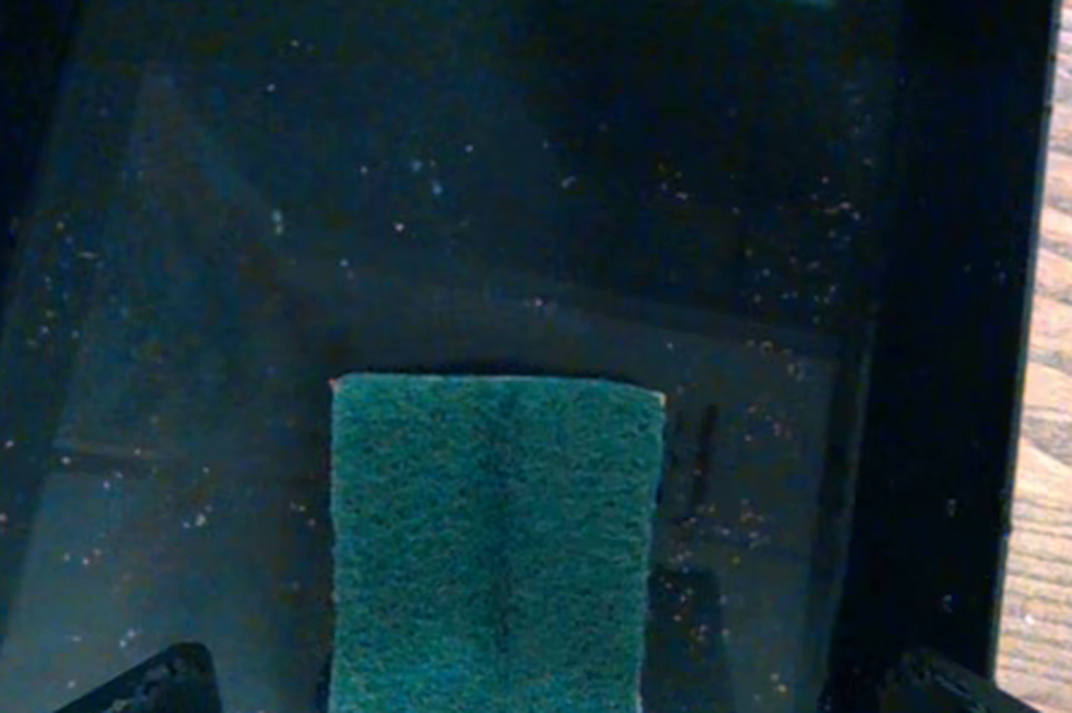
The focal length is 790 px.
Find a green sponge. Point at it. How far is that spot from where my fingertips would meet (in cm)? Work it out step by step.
Where the fingertips would meet: pixel (544, 690), depth ≈ 9.5 cm
Green sponge: pixel (495, 470), depth ≈ 13.4 cm
Forward = object depth - fingertip depth = 13.4 - 9.5 = 3.9 cm
Right of the fingertips ≈ -0.9 cm
Down from the fingertips ≈ -2.4 cm
Straight-line distance = √(forward² + right² + down²) = √(3.9² + (-0.9)² + (-2.4)²) = 4.7 cm
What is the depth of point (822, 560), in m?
0.152
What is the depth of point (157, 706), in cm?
8.0
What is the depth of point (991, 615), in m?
0.112
